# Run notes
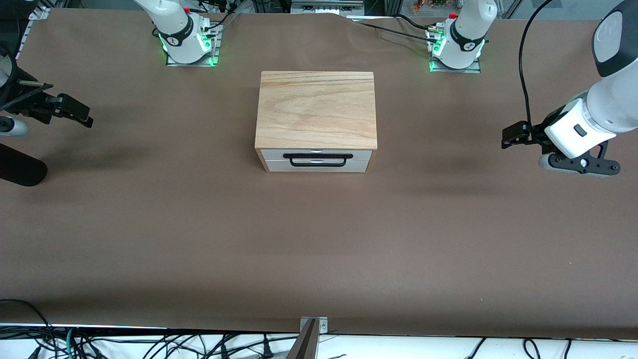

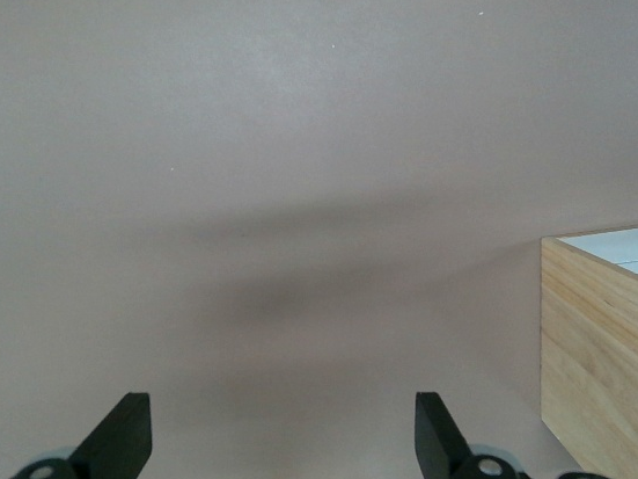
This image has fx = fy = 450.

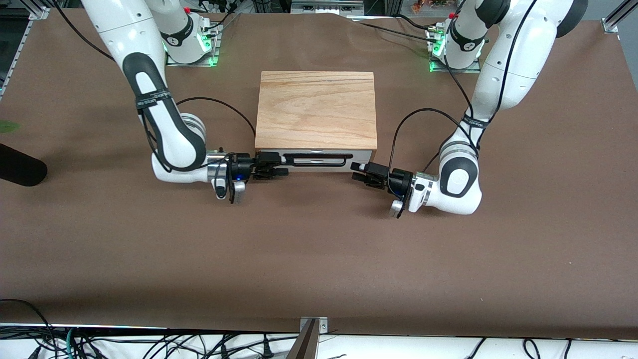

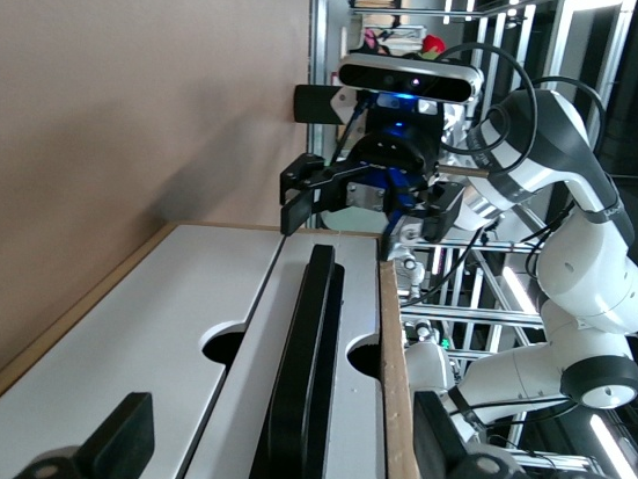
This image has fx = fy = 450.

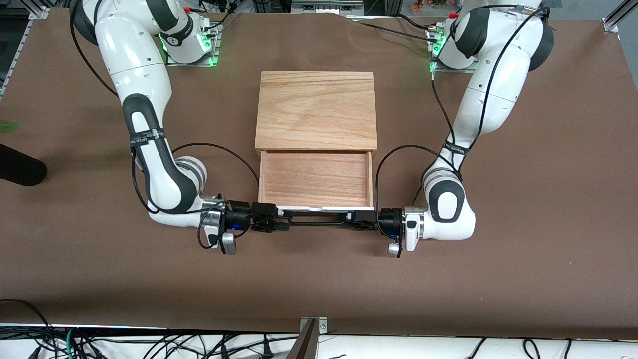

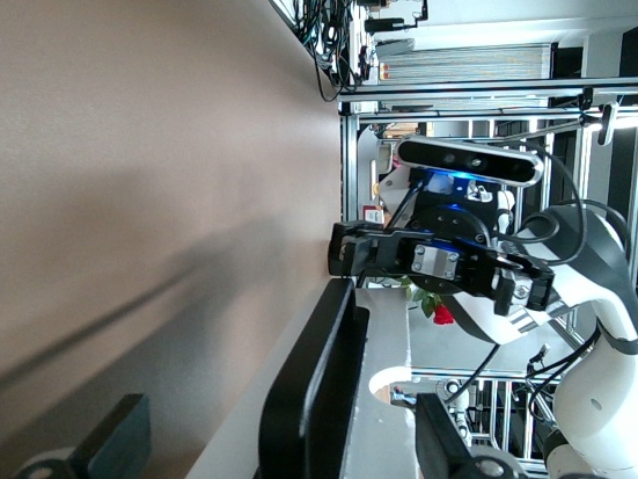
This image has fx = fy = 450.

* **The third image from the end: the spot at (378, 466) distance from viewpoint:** 191 mm
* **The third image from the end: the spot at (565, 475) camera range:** 101 mm
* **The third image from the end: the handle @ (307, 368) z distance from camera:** 199 mm
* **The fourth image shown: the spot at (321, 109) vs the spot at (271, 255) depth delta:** 743 mm
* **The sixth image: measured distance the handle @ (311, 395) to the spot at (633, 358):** 528 mm
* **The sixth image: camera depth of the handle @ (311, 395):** 143 mm
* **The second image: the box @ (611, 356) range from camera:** 449 mm
